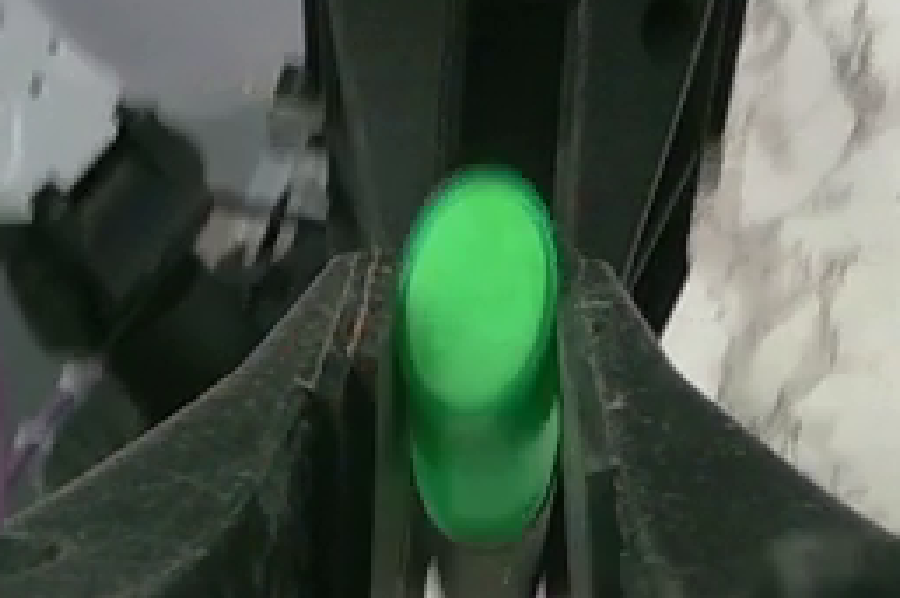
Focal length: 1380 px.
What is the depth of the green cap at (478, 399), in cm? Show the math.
Physical span: about 3.7 cm
Edge pixels: (478, 169), (478, 540)
Span in pixels = 540 - 169 = 371 px
Distance from the camera = focal length * physical span / span in pixels = 1380 * 3.7 / 371 = 13.8 cm
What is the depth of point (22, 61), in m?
0.510
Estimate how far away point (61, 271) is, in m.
0.540
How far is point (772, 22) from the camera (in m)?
0.653
